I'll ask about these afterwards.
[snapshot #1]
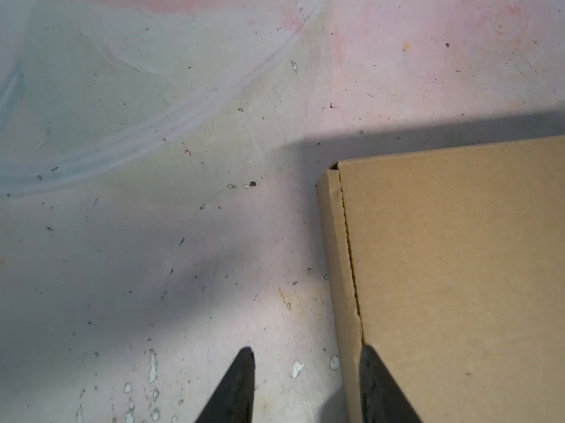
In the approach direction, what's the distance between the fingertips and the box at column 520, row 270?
0.054 metres
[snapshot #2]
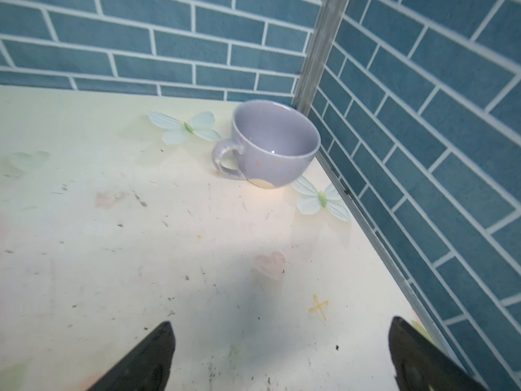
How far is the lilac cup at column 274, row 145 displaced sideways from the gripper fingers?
left 0.001 metres
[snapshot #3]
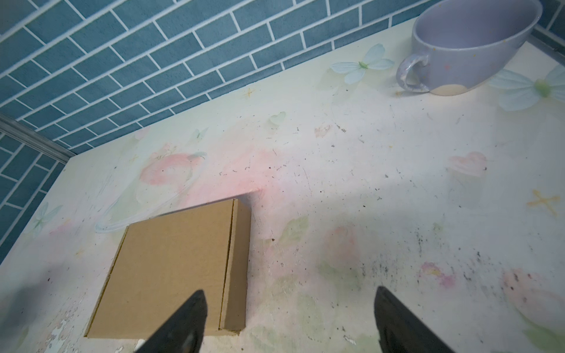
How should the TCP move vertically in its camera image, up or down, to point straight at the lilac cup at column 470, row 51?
up
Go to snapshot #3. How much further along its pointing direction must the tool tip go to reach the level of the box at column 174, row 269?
0.122 metres
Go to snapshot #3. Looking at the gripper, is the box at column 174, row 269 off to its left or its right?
left
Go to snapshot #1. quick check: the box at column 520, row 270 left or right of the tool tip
right
